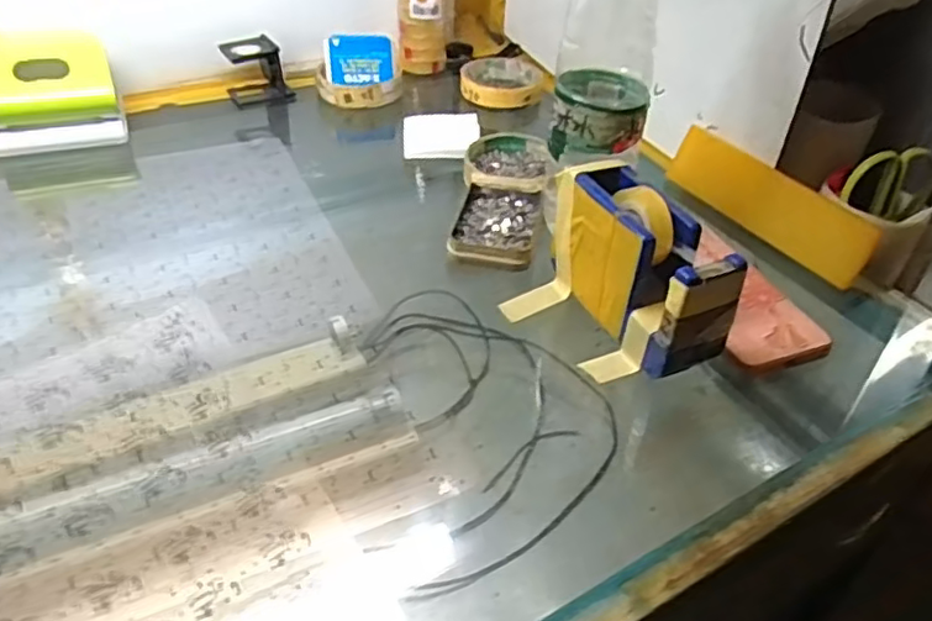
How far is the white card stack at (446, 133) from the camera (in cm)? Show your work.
Opposite edges: (402, 137), (481, 134)
Physical span: about 7.2 cm
Apparent span = sqrt((481 - 402)^2 + (137 - 134)^2) = 79 px
Focal length: about 710 px
Depth = focal length * physical span / apparent span = 710 * 7.2 / 79 = 64.7 cm
